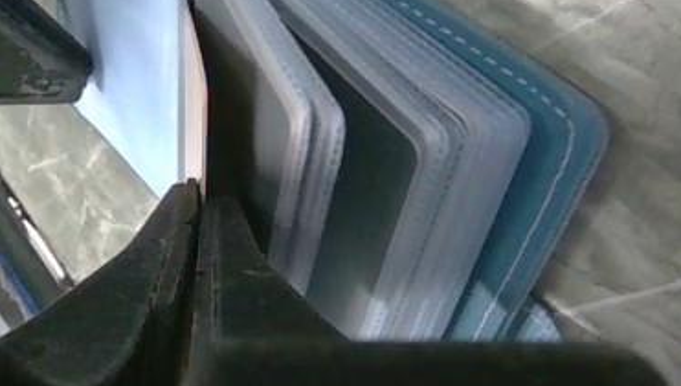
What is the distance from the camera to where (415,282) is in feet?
0.453

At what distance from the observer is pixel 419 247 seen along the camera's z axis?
0.430 ft

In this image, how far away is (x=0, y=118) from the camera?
0.320m

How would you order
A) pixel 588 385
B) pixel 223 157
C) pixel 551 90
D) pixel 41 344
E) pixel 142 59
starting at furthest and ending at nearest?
pixel 142 59 → pixel 223 157 → pixel 551 90 → pixel 41 344 → pixel 588 385

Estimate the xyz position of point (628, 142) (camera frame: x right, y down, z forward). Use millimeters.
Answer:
(41, -8, 120)

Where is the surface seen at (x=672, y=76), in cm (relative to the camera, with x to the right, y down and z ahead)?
(4.4, -1.6, 11.1)

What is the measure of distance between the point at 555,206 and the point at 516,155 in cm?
1.0

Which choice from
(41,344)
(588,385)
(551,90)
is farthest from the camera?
(551,90)

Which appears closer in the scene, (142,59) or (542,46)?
(542,46)

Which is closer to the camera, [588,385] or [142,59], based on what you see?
[588,385]

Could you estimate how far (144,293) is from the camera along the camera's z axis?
9.1 cm

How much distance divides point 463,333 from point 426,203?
0.039m

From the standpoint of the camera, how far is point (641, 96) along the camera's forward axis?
0.379ft

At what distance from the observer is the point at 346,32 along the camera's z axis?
0.423ft

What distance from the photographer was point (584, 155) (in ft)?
0.392

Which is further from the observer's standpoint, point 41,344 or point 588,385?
point 41,344

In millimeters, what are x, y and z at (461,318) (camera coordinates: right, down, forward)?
(21, 22, 151)

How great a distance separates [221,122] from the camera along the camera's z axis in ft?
0.471

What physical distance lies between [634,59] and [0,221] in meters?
0.341

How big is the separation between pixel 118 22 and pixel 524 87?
0.376 feet

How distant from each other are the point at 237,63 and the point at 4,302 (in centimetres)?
34.6

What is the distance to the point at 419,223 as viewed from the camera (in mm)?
127
